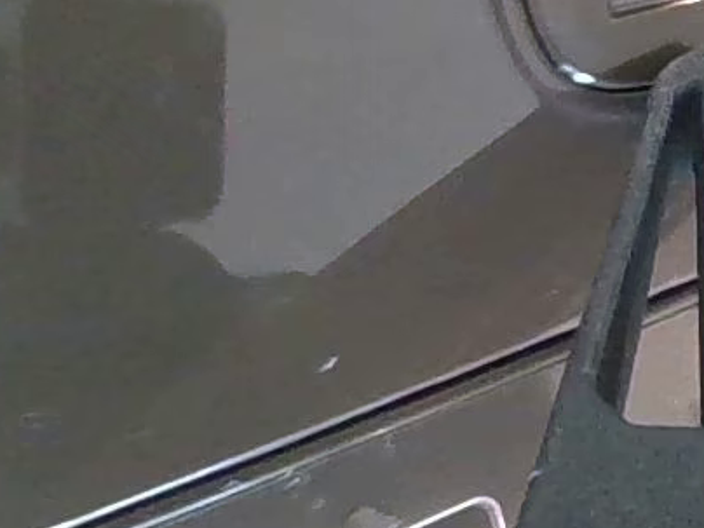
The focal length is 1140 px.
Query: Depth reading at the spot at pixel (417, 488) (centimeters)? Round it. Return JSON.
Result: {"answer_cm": 13}
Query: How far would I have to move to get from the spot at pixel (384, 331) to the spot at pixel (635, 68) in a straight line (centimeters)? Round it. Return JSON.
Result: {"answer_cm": 4}
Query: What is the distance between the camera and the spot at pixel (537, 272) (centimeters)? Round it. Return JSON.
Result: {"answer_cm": 13}
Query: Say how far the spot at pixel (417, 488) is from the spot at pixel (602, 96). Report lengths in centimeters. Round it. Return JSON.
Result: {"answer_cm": 5}
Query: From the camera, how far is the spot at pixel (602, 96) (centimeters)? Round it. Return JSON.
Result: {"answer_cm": 13}
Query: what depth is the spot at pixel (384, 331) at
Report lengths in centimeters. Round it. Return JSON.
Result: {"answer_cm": 12}
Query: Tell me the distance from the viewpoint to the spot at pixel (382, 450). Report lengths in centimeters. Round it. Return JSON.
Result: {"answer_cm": 13}
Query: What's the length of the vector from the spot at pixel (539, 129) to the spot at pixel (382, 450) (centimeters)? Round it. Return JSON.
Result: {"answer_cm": 4}
